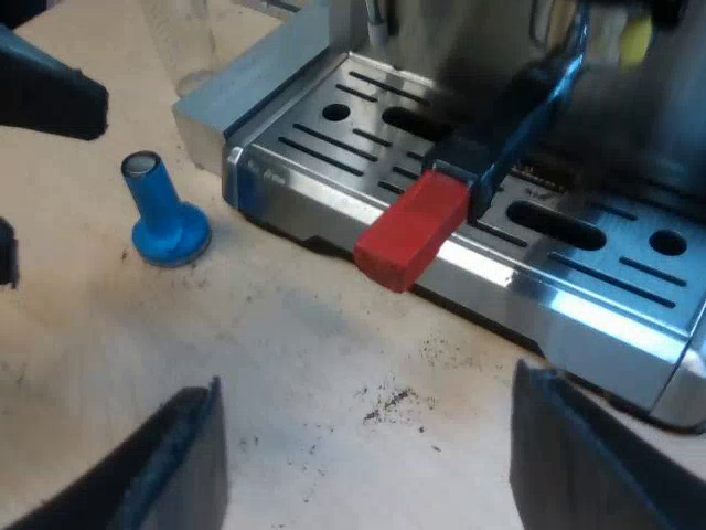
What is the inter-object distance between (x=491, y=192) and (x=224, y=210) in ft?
0.89

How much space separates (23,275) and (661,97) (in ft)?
1.36

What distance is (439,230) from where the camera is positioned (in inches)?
9.34

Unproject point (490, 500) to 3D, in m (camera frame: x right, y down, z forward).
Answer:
(0.064, 0.112, 0.338)

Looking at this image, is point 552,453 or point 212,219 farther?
point 212,219

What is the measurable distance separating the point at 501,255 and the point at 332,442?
136 millimetres

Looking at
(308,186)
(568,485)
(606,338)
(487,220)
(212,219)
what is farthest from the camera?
(212,219)

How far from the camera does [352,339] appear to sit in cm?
40.6

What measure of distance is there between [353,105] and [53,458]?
0.927 ft

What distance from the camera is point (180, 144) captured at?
0.53 m

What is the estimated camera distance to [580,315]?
13.43 inches

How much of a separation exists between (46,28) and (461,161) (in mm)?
562

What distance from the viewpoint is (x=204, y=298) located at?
43.4 centimetres

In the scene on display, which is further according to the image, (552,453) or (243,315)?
(243,315)

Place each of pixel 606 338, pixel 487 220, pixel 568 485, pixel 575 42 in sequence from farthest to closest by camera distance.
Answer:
pixel 487 220
pixel 606 338
pixel 575 42
pixel 568 485

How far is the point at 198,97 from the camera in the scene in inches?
18.96

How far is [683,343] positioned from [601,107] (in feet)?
0.51

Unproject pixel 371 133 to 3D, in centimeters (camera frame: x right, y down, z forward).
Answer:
(0.6, -9.3, 43.7)

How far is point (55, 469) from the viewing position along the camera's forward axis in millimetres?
367

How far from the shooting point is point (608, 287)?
0.35 metres

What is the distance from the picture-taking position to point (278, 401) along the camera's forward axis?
38.3 centimetres

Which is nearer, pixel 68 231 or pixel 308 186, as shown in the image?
pixel 308 186

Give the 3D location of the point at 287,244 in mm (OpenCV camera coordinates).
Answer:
(-51, -22, 458)
